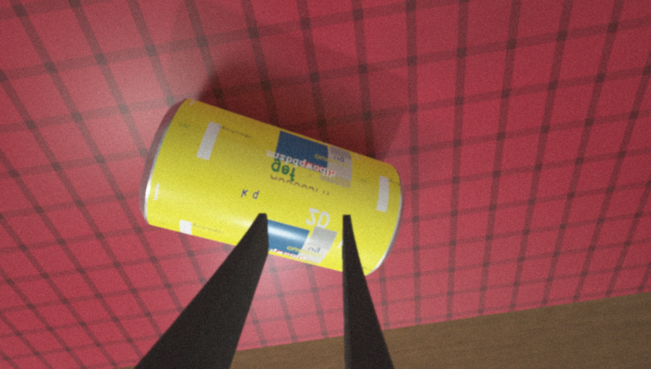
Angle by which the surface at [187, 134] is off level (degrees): 55
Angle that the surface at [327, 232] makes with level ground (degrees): 10
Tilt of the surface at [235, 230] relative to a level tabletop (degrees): 13
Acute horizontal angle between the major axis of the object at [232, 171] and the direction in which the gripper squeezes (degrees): 21
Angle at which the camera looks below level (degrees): 59
